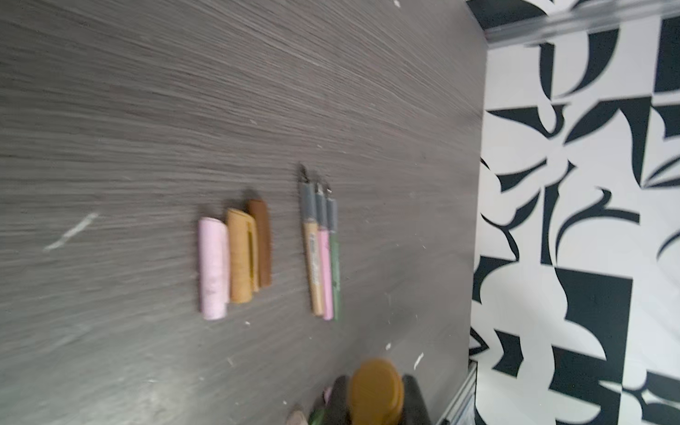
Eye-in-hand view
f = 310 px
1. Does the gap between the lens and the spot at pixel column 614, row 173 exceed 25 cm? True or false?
True
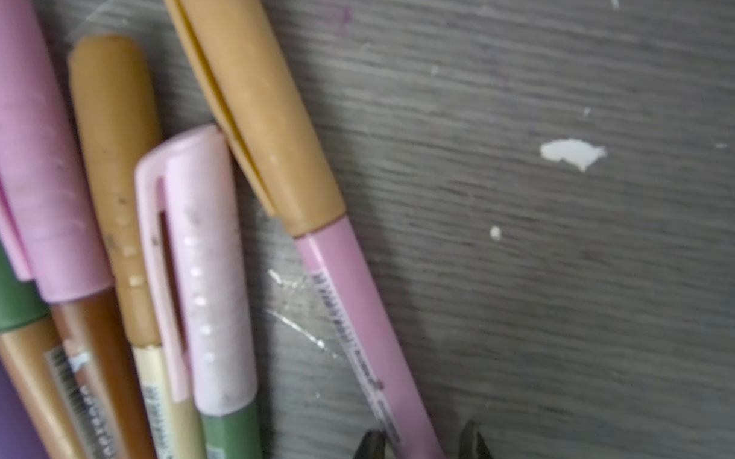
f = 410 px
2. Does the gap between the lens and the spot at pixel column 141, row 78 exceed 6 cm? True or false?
True
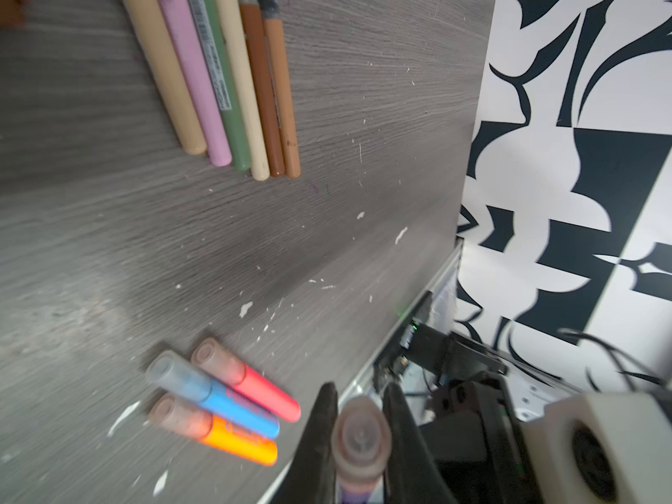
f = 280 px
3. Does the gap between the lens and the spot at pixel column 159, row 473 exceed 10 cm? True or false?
True
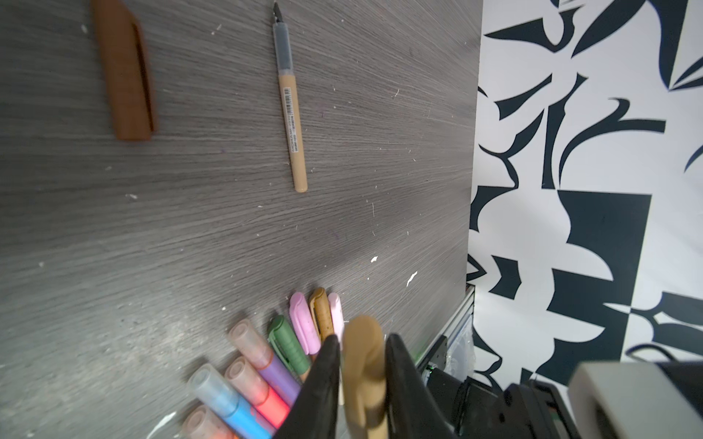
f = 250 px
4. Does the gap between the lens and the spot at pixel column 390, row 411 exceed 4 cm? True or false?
True
